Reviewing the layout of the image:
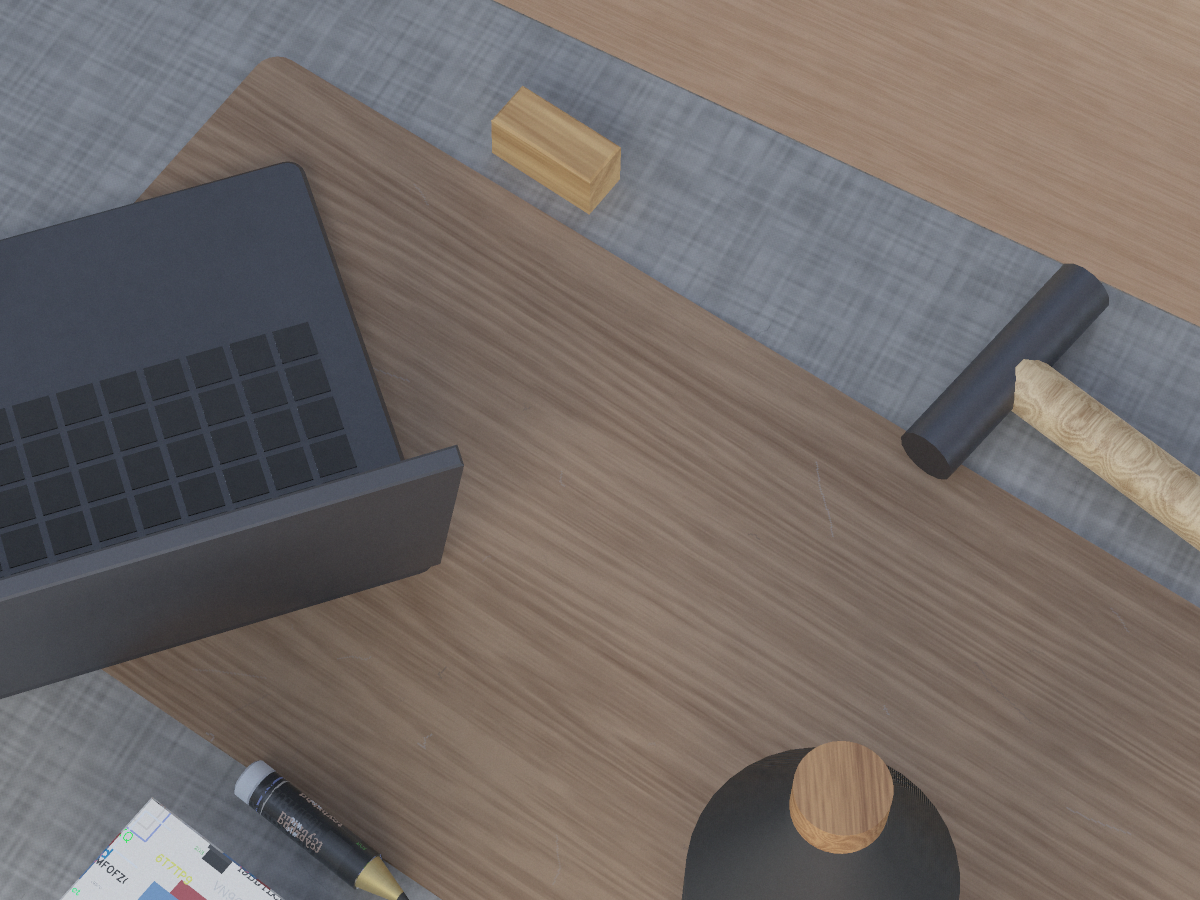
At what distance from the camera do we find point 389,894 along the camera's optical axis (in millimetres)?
1229

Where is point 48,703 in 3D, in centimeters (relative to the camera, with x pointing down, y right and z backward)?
(10.3, -22.5, -127.9)

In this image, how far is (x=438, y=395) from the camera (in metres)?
1.343

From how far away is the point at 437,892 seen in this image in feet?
4.074

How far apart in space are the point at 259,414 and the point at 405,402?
63 mm

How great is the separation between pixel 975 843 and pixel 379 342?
0.334 m

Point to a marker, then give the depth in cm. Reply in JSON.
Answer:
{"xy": [316, 831], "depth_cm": 123.5}

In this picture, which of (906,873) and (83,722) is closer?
(906,873)

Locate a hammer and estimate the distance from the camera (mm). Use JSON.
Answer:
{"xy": [1054, 407], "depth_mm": 1317}

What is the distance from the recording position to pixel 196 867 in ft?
3.396

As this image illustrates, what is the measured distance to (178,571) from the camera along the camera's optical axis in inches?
44.84

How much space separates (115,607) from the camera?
1.167 m

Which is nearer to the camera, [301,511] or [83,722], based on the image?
[301,511]

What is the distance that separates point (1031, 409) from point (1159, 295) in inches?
25.89

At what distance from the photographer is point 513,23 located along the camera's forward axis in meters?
1.434

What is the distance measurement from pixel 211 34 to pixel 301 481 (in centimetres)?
24.1

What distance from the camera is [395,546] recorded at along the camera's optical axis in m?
1.228

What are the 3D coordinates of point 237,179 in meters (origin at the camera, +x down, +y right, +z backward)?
(-0.119, -0.159, -1.376)

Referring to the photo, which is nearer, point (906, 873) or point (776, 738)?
point (906, 873)
